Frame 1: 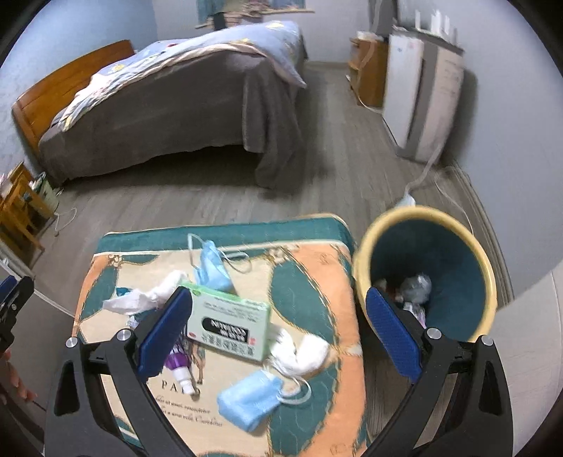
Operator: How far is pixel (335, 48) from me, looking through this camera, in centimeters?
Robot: The depth is 205.2 cm.
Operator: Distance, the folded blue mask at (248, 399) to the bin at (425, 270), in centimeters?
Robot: About 40.9 cm.
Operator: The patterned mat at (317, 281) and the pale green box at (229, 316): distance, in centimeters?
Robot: Looks like 12.7 cm.
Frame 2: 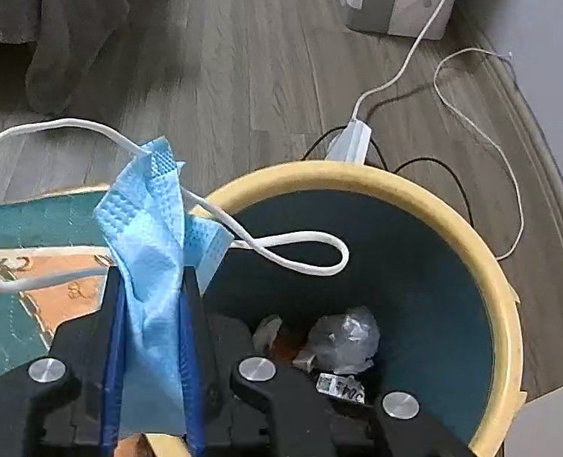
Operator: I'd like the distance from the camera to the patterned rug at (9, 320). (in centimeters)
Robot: It's 26.5 cm away.
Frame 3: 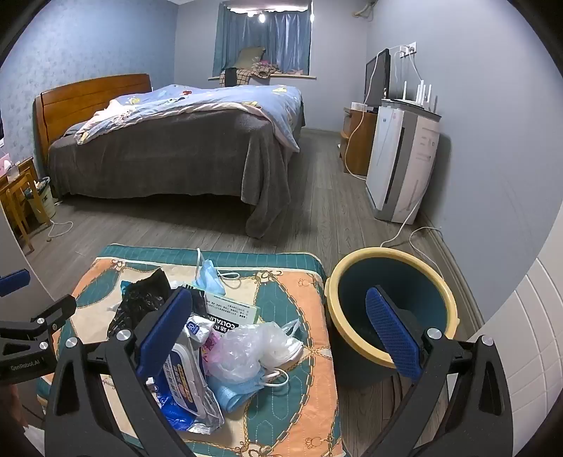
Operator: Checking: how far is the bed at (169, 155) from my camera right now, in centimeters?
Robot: It's roughly 81.0 cm from the lens.
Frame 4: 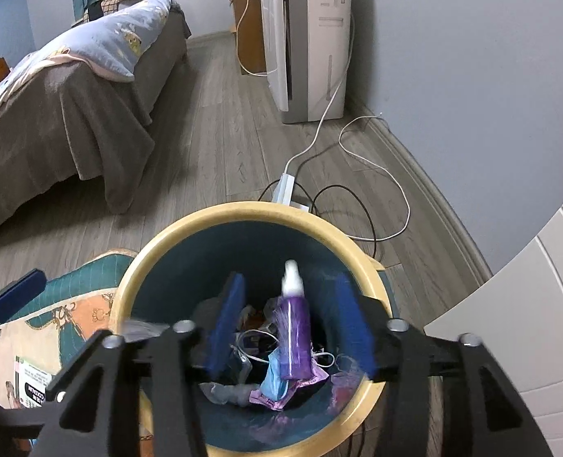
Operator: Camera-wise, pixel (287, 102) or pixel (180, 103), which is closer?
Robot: Pixel (287, 102) is nearer the lens.
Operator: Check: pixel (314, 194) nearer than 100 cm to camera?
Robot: Yes
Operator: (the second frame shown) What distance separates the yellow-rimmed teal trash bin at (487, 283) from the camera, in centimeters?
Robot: Its depth is about 31.0 cm.
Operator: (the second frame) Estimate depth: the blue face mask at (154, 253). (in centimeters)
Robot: Its depth is about 11.2 cm.
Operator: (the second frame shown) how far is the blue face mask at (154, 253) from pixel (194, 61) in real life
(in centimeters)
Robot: Looks like 75.3 cm.
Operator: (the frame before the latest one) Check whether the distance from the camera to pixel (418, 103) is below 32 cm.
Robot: No
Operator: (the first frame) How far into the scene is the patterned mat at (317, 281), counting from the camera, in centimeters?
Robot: Estimated at 28.9 cm.
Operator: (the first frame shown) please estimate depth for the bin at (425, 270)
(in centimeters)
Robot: Close to 37.7 cm.
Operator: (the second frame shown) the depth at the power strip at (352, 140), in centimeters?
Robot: The depth is 63.4 cm.
